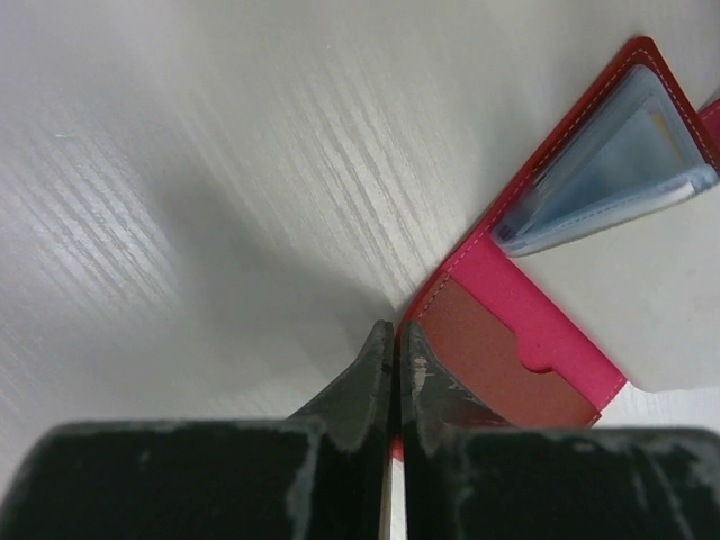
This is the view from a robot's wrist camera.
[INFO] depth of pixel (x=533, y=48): 0.141 m
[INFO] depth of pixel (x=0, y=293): 0.121 m
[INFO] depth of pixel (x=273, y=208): 0.133 m
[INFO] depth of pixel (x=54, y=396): 0.132 m
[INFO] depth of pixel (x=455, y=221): 0.150 m
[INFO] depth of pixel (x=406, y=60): 0.131 m
